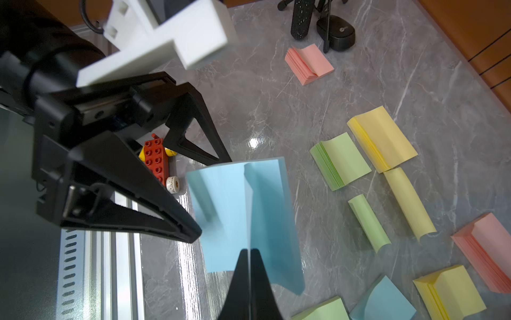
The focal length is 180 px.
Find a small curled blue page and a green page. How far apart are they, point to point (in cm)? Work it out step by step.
Small curled blue page: pixel (240, 192), depth ≈ 10.5 cm
Green page: pixel (364, 214), depth ≈ 28.7 cm
Offset in the image plane ≈ 20.1 cm
Depth offset = 28.7 - 10.5 = 18.2 cm
Straight-line distance = sqrt(offset in the image plane^2 + depth offset^2) = sqrt(20.1^2 + 18.2^2) = 27.1 cm
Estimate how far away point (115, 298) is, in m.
0.27
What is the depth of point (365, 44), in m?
0.41
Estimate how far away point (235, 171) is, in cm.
10.5
